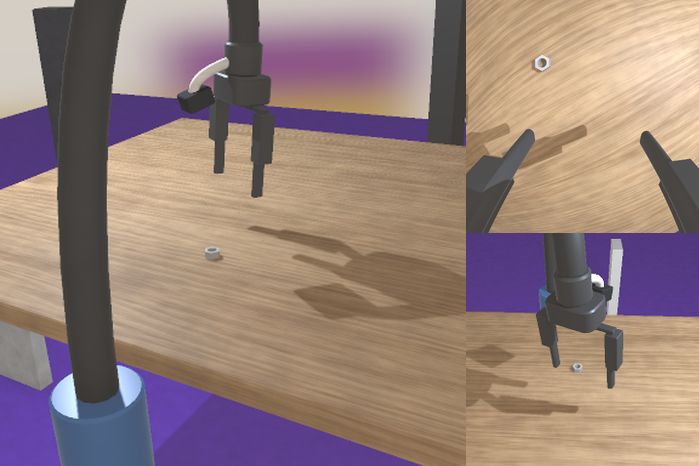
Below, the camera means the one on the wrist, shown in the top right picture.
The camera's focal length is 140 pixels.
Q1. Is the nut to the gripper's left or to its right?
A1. Left

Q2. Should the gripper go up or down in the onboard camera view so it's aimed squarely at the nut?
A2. Up

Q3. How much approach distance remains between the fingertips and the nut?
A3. 7.2 centimetres

